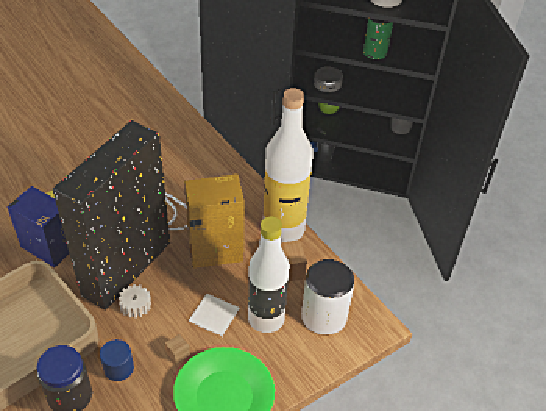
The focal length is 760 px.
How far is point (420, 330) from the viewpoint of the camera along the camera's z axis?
2.13 meters

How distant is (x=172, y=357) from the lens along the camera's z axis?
1173 mm

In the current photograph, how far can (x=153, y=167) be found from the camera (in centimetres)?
118.1

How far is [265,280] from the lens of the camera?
1121 millimetres

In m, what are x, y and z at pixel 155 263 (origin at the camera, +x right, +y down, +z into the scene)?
(-0.205, 0.101, 1.311)

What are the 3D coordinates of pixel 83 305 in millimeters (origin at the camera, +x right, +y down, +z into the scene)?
(-303, 159, 1190)

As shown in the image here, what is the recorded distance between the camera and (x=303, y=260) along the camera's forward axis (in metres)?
1.27

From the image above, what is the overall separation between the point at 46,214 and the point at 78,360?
0.28 metres

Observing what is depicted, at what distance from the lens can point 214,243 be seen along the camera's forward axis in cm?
126.8

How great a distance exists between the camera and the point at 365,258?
2299 millimetres

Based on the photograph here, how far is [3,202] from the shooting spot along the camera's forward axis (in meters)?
1.40

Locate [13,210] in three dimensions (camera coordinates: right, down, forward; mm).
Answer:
(-432, 7, 1239)

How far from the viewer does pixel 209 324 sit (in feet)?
4.03

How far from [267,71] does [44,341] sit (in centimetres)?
115.3
